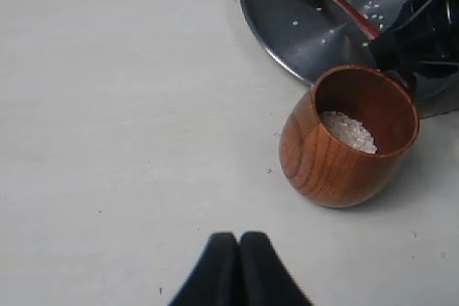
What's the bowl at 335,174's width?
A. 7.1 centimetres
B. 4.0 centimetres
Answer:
A
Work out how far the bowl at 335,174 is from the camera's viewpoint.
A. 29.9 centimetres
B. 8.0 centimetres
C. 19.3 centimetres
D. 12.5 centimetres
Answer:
A
